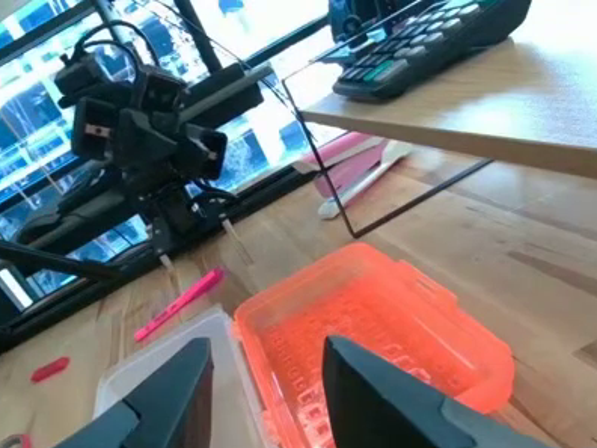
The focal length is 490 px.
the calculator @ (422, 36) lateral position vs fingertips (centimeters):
right 12.7
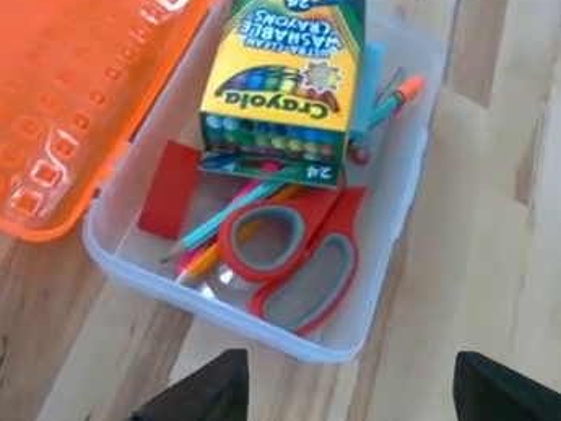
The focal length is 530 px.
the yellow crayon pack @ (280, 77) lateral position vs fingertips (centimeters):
left 2.8
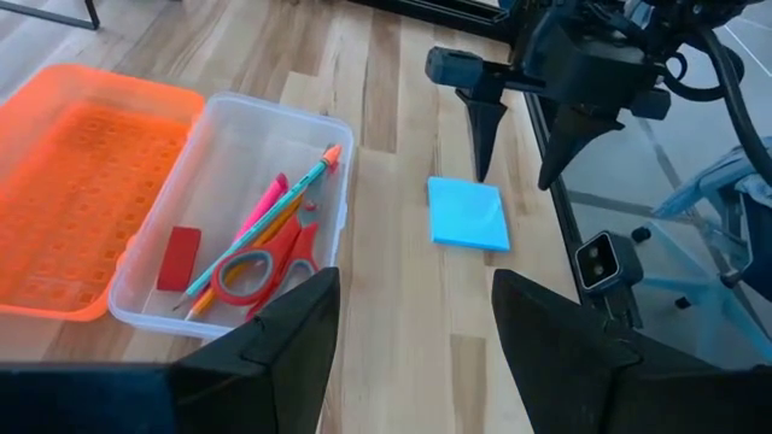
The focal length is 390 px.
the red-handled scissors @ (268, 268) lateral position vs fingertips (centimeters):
left 9.8
